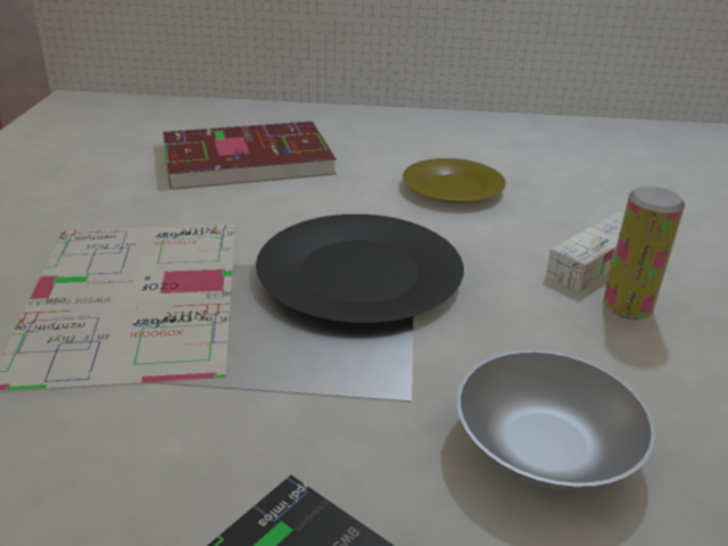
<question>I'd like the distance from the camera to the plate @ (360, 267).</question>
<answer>819 mm.</answer>
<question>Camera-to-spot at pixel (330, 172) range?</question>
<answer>1046 mm.</answer>
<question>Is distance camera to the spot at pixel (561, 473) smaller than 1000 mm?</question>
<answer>Yep.</answer>
